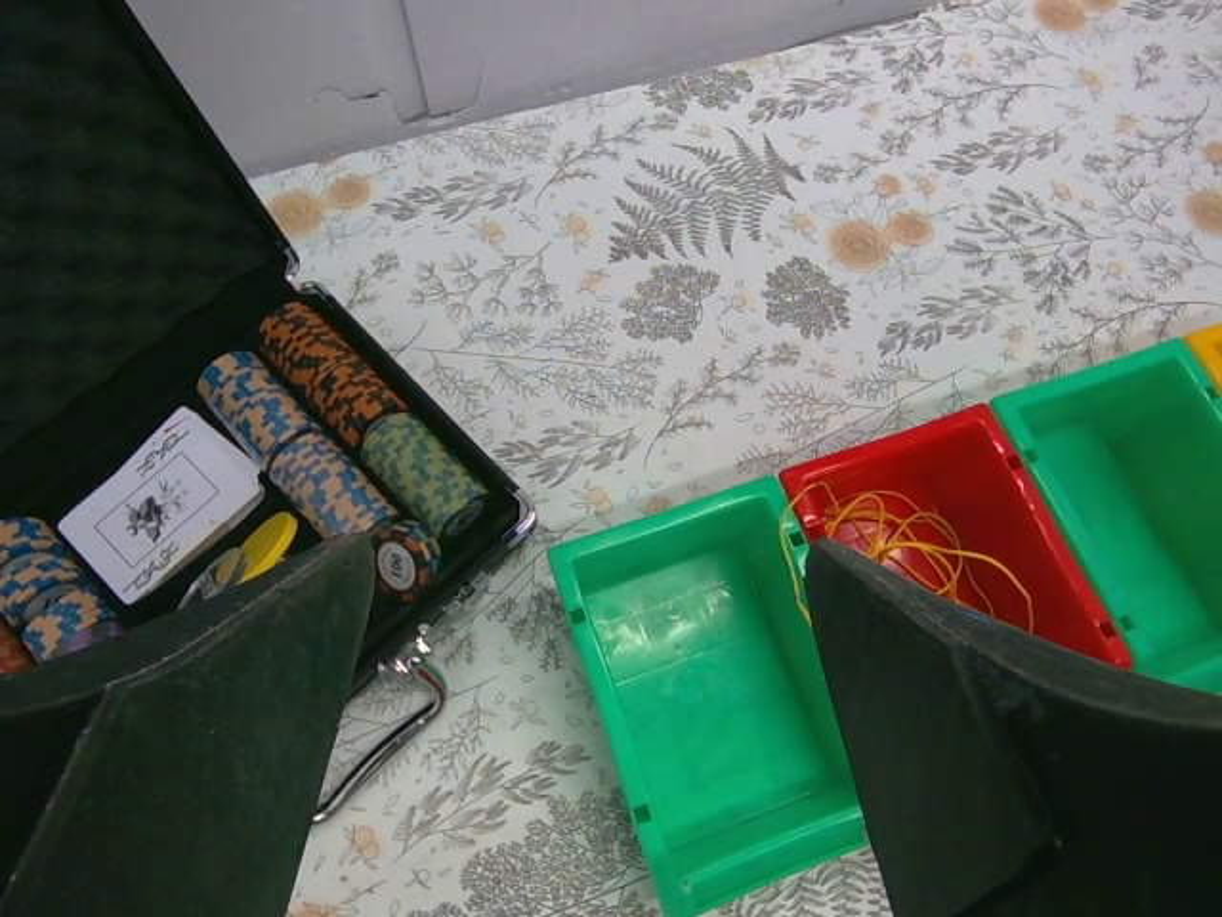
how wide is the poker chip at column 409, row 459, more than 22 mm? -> yes
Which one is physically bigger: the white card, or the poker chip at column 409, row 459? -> the white card
